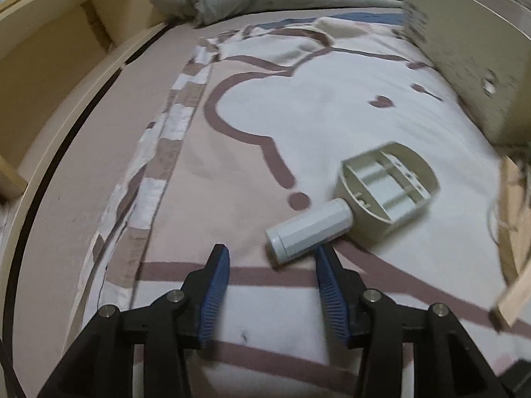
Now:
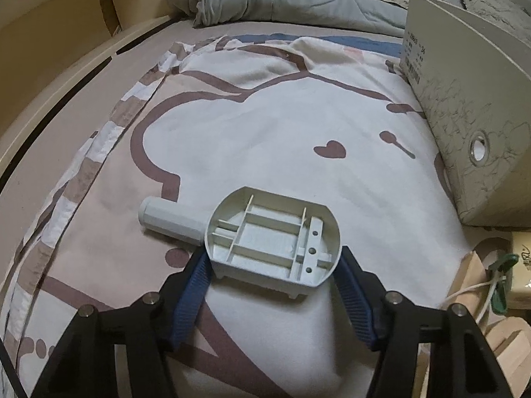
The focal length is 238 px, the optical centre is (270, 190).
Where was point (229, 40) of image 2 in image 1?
[253, 29]
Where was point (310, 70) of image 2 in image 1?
[332, 45]
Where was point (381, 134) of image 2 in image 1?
[412, 86]
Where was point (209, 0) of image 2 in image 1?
[206, 0]
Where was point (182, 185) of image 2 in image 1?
[278, 143]
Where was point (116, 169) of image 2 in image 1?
[200, 141]
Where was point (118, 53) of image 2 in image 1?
[126, 63]
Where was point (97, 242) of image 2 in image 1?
[208, 208]
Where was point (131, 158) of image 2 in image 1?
[213, 129]
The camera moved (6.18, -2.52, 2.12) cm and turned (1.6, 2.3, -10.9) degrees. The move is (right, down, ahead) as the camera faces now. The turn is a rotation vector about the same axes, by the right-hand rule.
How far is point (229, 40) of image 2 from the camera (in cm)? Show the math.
Same point in image 1: (253, 29)
Lens distortion: too large to triangulate
Depth by eye ~ 27.2 cm
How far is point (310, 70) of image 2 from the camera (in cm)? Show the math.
Same point in image 1: (332, 45)
Lens distortion: too large to triangulate
Depth by eye ~ 26.1 cm
